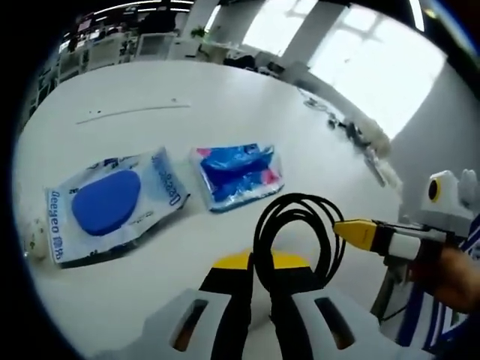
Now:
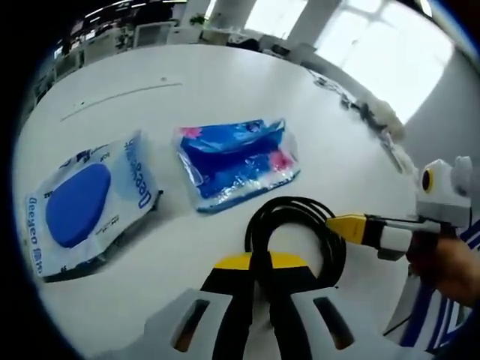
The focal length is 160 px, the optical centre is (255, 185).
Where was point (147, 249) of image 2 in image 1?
[172, 236]
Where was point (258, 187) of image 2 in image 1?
[253, 195]
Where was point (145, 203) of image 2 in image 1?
[174, 202]
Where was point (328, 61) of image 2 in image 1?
[320, 80]
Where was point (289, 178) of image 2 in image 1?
[276, 190]
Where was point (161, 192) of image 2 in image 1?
[189, 195]
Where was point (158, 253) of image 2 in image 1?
[181, 239]
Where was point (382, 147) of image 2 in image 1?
[366, 163]
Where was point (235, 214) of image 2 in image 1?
[238, 215]
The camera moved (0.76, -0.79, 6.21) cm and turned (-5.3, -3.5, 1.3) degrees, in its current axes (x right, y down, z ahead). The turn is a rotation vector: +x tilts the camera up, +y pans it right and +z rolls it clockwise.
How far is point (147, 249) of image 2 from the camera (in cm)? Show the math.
In image 1: (172, 236)
Lens distortion: too large to triangulate
Estimated depth ≈ 9.9 cm
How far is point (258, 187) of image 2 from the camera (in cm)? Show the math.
In image 1: (253, 195)
Lens distortion: small
With the camera's turn undone = (253, 195) rotated by (5.3, 3.5, -1.3) degrees = (263, 180)
Disparity in y = 180 - 187 = -7 px, too small to triangulate
Estimated depth ≈ 16.5 cm
